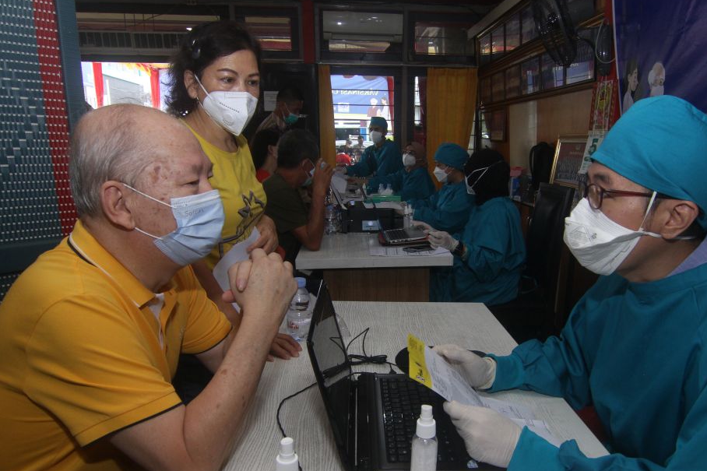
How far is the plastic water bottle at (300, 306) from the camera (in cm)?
166.4
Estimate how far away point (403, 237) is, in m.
2.901
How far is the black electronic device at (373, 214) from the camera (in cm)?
335.4
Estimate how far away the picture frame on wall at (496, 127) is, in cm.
596.9
